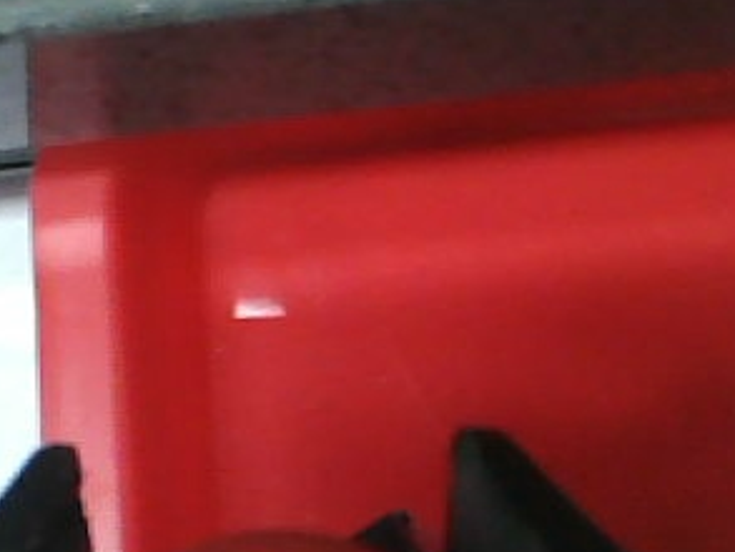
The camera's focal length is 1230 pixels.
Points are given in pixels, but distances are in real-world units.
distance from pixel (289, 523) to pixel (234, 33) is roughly 100mm
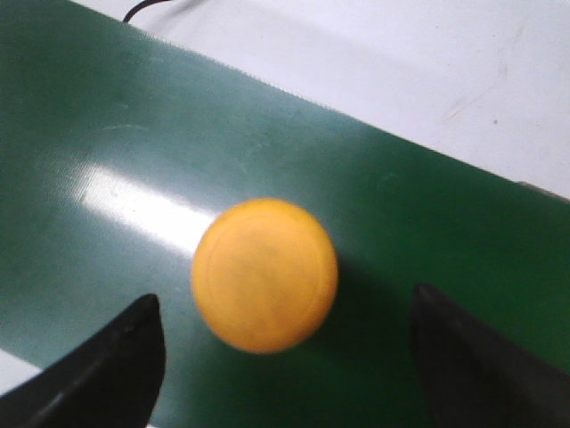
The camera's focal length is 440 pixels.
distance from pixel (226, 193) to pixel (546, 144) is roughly 198mm
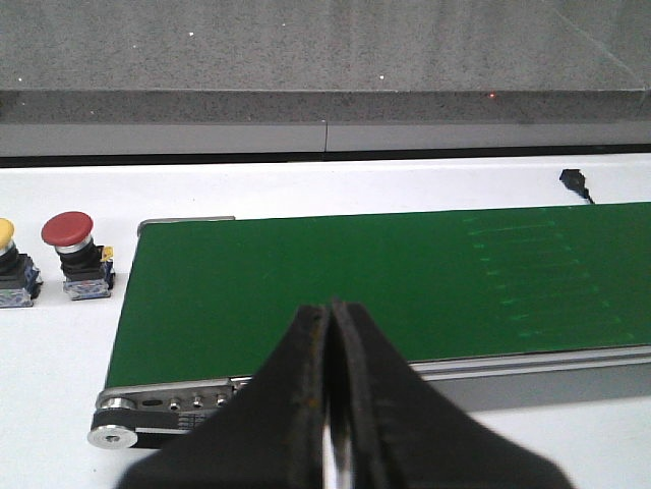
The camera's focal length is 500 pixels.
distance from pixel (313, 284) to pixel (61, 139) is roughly 376mm
